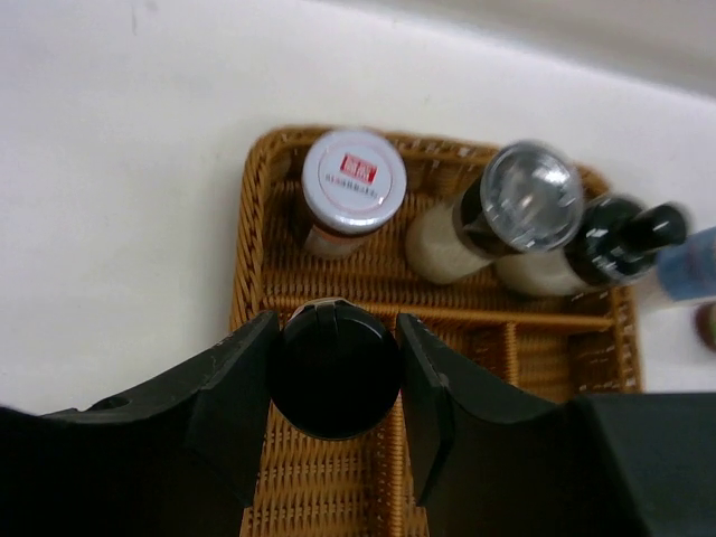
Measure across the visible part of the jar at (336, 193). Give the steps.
Physical span ≈ 5.8 cm
Opposite edges: (302, 188), (400, 203)
Span in pixels = sqrt((400 - 302)^2 + (203 - 188)^2) = 99 px
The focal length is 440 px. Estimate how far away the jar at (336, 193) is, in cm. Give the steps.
Distance = focal length * physical span / span in pixels = 440 * 5.8 / 99 = 25.8 cm
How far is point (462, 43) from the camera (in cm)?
42.7
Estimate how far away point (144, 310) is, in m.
0.311
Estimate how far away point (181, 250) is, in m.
0.326
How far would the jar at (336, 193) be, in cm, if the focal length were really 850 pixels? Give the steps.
Distance = focal length * physical span / span in pixels = 850 * 5.8 / 99 = 49.8 cm
